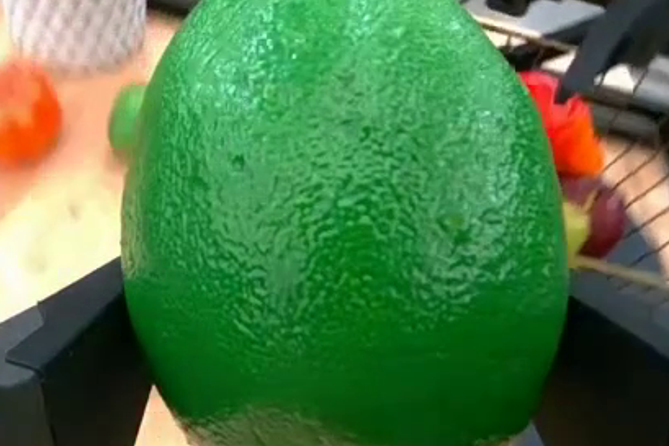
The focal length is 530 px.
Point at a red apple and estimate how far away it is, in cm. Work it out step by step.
Position in the image: (588, 193)
Edges: (587, 176), (609, 251)
Apparent span = √((609 − 587)² + (251 − 176)²) = 78 px
Physical span ≈ 5.9 cm
Depth = focal length × physical span / apparent span = 530 × 5.9 / 78 = 40.1 cm
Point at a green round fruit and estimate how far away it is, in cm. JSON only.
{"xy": [344, 265], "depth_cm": 6.3}
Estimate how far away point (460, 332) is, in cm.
6.4
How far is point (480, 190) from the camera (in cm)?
6.5
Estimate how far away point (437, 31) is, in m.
0.069
